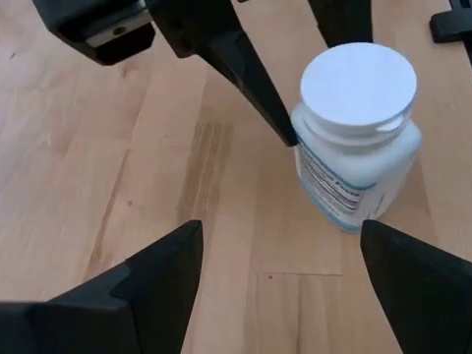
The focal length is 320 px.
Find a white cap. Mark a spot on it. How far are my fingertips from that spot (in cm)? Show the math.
Where the fingertips would meet: at (281, 236), depth ≈ 11.0 cm
White cap: at (359, 80), depth ≈ 10.7 cm
Forward = object depth - fingertip depth = 10.7 - 11.0 = -0.3 cm
Right of the fingertips ≈ 2.6 cm
Down from the fingertips ≈ -5.3 cm
Straight-line distance = sqrt(forward^2 + right^2 + down^2) = sqrt((-0.3)^2 + 2.6^2 + (-5.3)^2) = 5.9 cm
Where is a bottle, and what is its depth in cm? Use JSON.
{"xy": [359, 134], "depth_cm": 10.4}
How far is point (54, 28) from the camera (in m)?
0.115
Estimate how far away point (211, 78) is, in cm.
24.2
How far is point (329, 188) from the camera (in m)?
0.139
